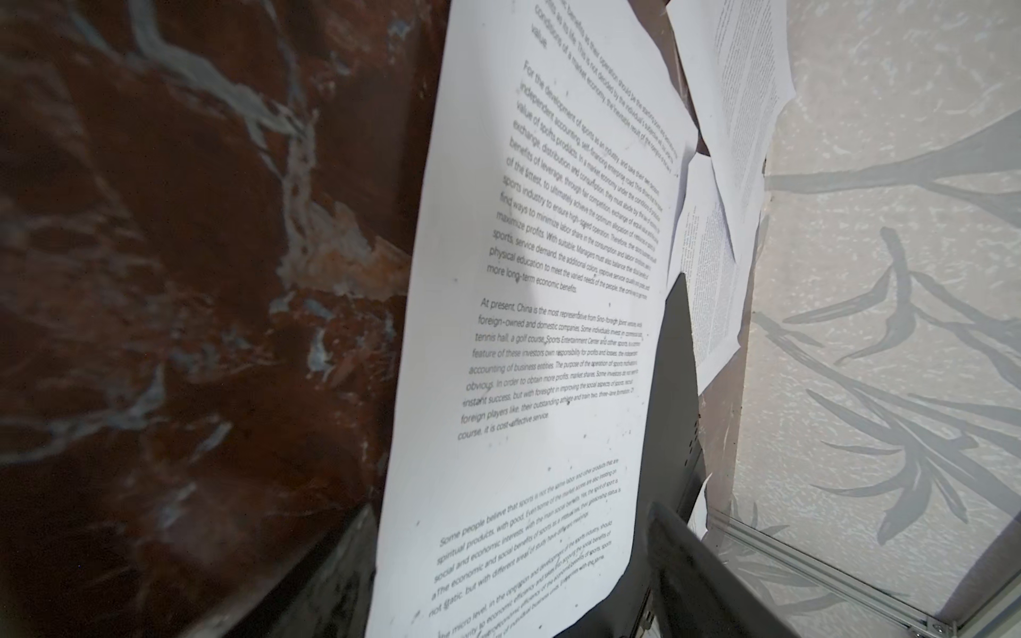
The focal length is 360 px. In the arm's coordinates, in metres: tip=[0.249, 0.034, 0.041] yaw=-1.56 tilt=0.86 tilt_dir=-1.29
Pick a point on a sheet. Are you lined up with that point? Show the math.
Sheet: at (561, 144)
Going straight down, the gripper lands at: (427, 467)
Offset right in the picture ~ 0.066 m
Offset up in the picture ~ 0.098 m
Picture right, in the arm's axes = (cos(yaw), sin(yaw)) = (cos(-1.56), sin(-1.56)) = (0.011, -1.000)
Picture up, in the arm's axes = (-sin(yaw), cos(yaw)) = (1.000, 0.011)
Move = offset right * picture right + offset up * picture up = 0.066 * (0.011, -1.000) + 0.098 * (1.000, 0.011) = (0.099, -0.065) m
Goal = tip + move = (0.249, 0.034) + (0.099, -0.065) = (0.348, -0.031) m
Distance to move = sqrt(0.099**2 + (-0.065)**2) = 0.118 m
Lined up (within 0.02 m)? 0.118 >= 0.02, so no
